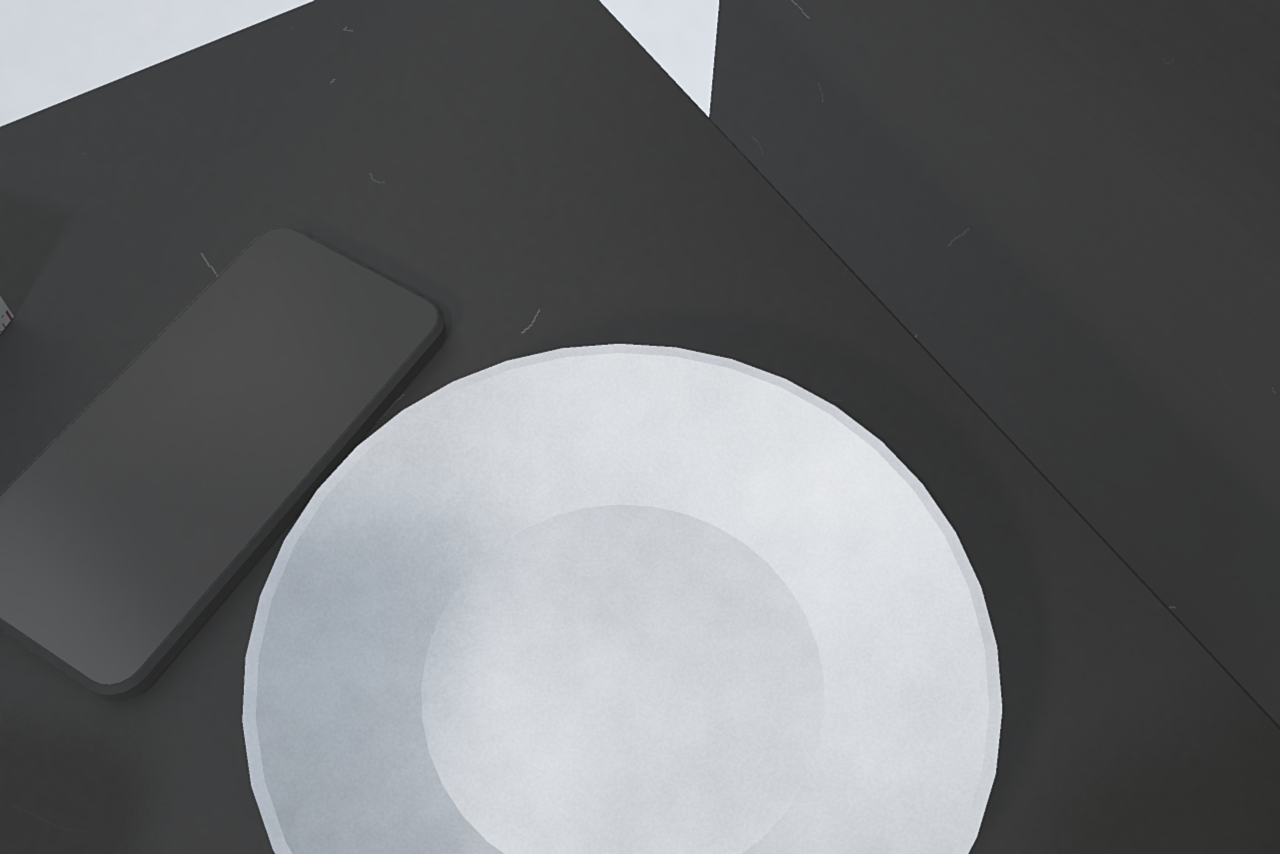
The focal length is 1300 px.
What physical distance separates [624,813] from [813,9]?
36.2cm

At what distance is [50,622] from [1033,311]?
0.37 metres

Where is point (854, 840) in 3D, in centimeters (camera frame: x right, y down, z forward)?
(4.9, 9.5, 29.8)

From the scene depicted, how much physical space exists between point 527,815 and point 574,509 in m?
0.08

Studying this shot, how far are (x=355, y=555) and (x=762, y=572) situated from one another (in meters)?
0.10

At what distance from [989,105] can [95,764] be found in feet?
1.20

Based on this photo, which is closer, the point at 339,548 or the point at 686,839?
the point at 686,839

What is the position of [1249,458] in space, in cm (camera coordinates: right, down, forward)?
(21.0, 1.1, 44.7)

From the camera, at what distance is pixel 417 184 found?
414 millimetres

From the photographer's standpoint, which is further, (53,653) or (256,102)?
(256,102)

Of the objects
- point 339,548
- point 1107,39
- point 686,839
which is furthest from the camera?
point 1107,39

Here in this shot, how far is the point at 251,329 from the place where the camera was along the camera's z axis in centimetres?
37.4

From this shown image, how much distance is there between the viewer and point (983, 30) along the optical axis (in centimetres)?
45.9

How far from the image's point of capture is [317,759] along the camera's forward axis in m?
0.30

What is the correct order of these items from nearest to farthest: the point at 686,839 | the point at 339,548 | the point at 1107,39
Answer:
the point at 686,839
the point at 339,548
the point at 1107,39

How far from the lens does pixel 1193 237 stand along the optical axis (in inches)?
16.55

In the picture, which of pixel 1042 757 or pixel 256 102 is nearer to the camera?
pixel 1042 757

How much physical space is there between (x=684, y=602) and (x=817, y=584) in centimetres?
3.5

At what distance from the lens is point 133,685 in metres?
0.32

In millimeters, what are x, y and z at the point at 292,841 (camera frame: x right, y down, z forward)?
(-76, 91, 284)

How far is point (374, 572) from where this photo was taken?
329 mm

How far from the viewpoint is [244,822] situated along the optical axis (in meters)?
0.31

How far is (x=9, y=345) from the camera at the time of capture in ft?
1.24
